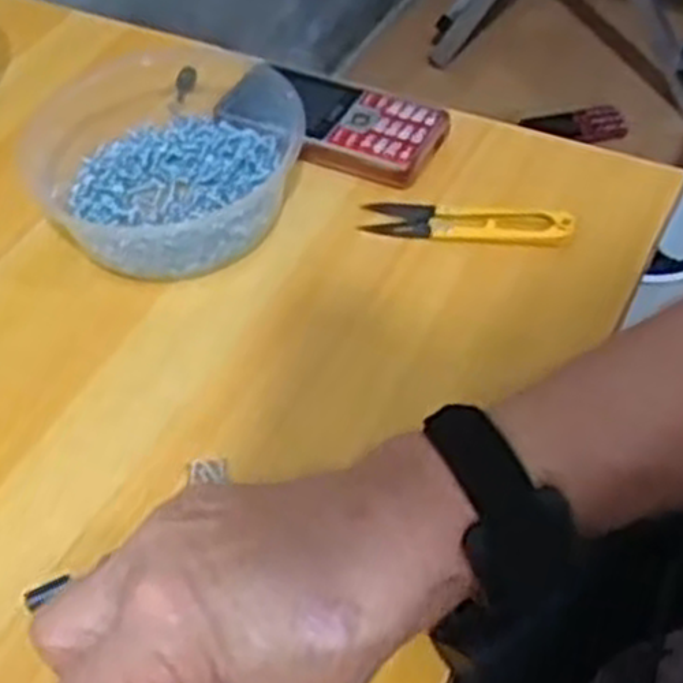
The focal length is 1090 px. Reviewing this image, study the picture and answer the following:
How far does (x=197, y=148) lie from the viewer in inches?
23.68

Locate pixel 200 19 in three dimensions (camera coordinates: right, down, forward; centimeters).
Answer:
(-16.1, -36.4, 119.0)

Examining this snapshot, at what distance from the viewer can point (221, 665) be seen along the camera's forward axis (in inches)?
13.37

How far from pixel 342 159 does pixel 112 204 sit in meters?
0.128

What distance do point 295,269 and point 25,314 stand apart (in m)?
0.138

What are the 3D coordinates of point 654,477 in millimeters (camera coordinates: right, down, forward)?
(100, 42, 361)

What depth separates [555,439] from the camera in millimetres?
360

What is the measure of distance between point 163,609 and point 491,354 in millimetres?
224

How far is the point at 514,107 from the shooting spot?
151.6cm

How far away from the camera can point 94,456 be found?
19.30 inches

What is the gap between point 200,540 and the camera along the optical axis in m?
0.356

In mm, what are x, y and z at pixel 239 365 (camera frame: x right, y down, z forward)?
(-49, 10, 518)

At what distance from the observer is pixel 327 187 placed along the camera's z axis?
1.939 feet

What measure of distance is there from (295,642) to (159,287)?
0.818 feet

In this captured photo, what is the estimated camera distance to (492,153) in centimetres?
60.2

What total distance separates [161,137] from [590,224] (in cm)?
24.2

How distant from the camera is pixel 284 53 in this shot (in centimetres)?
142.0
